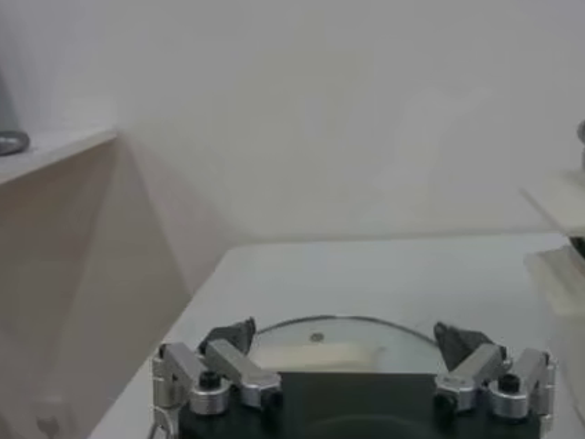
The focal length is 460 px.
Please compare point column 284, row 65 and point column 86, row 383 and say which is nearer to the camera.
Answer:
point column 284, row 65
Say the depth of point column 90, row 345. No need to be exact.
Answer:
906 mm
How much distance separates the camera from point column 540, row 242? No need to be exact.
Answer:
590 mm
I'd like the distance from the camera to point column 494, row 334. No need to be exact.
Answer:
441 mm
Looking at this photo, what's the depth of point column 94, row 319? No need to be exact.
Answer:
879 mm
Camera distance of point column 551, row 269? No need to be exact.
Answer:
295 mm
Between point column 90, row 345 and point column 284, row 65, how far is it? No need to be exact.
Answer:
654 mm
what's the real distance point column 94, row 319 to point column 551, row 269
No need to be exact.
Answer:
814 mm
